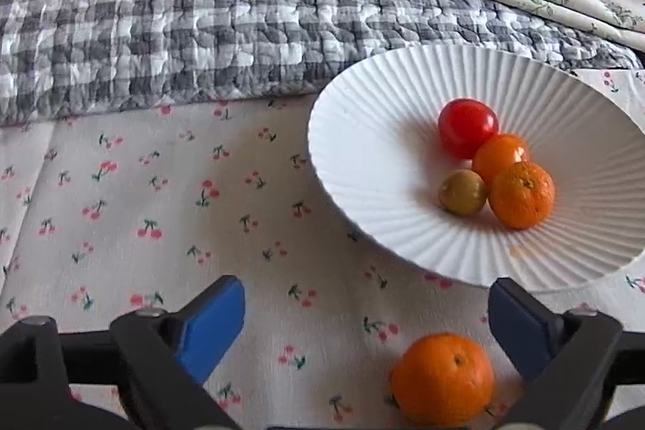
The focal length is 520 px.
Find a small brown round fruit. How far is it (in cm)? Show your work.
Position in the image: (465, 189)
Opposite edges: (444, 181), (485, 204)
Size in the image = √((485 − 444)² + (204 − 181)²) = 47 px
Physical size ≈ 2.7 cm
Distance = focal length × physical size ÷ size in the image = 520 × 2.7 ÷ 47 = 29.9 cm
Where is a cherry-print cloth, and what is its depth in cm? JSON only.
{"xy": [83, 222], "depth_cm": 27.7}
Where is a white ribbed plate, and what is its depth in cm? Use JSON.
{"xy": [379, 161], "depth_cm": 31.0}
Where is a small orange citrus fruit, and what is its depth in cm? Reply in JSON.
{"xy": [442, 383], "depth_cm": 19.2}
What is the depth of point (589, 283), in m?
0.222
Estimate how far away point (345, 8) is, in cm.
40.0
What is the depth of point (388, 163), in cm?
31.3
